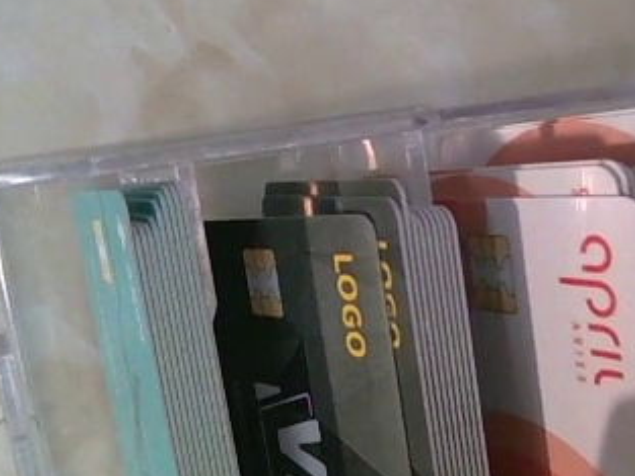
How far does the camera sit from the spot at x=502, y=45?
0.166 m
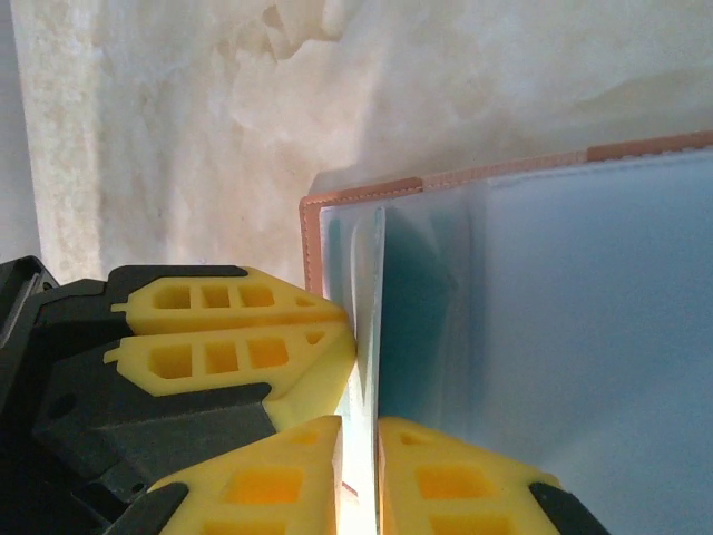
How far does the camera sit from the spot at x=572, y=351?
0.095 m
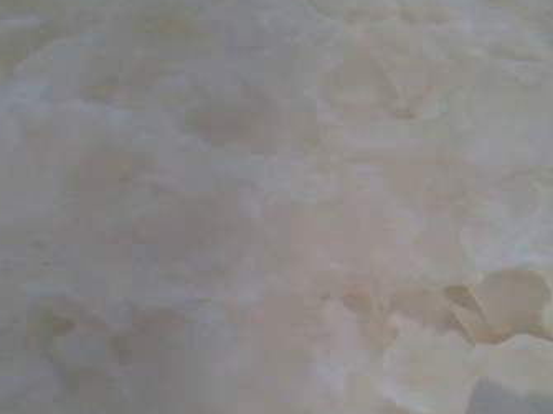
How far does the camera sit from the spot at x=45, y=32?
0.223 m
